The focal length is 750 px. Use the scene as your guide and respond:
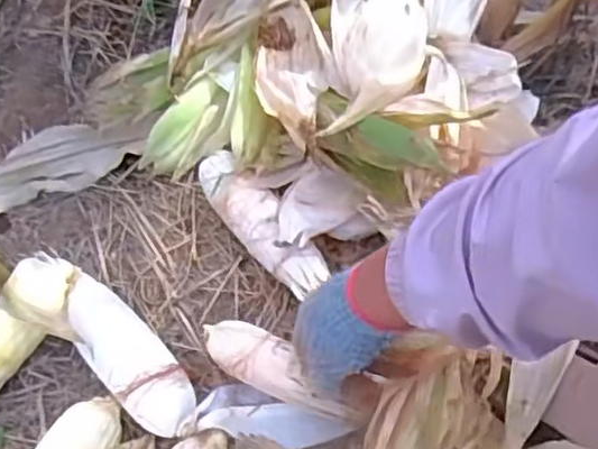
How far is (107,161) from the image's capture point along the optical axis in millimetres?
926

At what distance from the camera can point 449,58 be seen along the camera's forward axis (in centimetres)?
89.9

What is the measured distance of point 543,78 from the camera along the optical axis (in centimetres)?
88.2

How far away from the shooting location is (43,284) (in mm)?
777

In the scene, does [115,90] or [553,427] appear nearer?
[553,427]

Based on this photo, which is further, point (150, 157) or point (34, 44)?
point (34, 44)

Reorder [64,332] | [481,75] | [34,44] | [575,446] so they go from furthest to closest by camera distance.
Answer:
1. [34,44]
2. [481,75]
3. [64,332]
4. [575,446]

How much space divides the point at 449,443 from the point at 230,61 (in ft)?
1.759

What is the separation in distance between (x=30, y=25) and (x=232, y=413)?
27.13 inches

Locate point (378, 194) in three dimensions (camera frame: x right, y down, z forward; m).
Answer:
(0.086, -0.032, 0.814)

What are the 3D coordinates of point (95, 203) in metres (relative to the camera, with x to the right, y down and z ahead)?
(-0.249, -0.026, 0.908)

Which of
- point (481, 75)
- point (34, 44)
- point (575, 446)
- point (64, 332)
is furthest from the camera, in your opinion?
point (34, 44)

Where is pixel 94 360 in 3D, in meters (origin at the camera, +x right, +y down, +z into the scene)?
(-0.208, 0.139, 0.752)

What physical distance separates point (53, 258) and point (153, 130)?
19.8 centimetres

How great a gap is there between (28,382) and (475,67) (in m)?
0.606

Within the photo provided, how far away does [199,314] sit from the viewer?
80.6 cm

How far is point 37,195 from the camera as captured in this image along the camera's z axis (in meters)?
0.935

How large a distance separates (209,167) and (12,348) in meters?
0.282

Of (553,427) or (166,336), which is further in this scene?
(166,336)

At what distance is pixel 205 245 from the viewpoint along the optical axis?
850mm

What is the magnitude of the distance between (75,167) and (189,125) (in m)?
0.158

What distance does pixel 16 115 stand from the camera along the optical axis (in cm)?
99.9

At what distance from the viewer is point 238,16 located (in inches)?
35.17
